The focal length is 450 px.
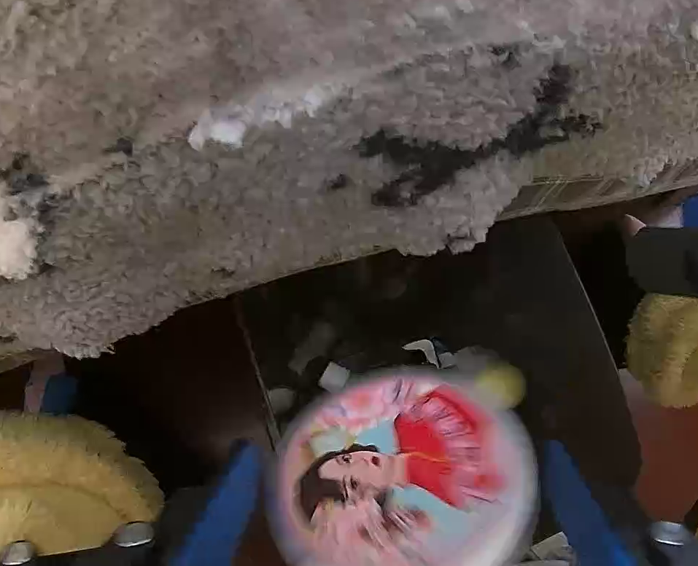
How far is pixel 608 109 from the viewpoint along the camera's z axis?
5.39 inches

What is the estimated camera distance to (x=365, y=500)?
0.258 feet

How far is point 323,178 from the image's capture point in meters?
0.14

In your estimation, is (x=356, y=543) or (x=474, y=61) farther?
(x=474, y=61)

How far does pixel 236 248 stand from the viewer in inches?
6.20

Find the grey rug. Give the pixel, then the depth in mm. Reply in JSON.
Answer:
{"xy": [330, 40], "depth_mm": 92}

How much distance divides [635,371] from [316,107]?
0.38 m

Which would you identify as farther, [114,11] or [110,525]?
[110,525]

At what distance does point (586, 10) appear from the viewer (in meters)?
0.10

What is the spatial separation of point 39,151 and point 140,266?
0.06 m

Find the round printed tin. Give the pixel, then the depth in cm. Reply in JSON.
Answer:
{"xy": [404, 492], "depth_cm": 7.9}

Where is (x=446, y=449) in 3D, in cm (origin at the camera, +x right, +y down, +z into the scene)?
(1.9, 3.4, 8.5)

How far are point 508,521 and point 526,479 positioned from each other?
0.01m

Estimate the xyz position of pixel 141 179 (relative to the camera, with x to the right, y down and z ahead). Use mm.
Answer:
(-56, -28, 109)

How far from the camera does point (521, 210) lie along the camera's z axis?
22.0cm

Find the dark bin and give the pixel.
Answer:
(557, 324)

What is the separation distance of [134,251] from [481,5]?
0.399ft

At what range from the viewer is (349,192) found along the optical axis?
149mm

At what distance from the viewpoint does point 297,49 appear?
3.62 inches

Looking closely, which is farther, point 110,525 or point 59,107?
point 110,525
